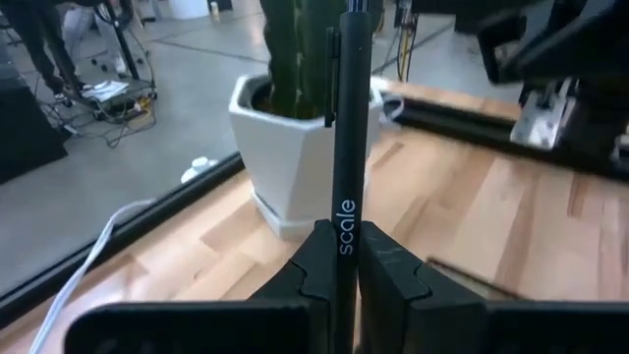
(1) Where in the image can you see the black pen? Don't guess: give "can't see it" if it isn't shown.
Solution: 350,117
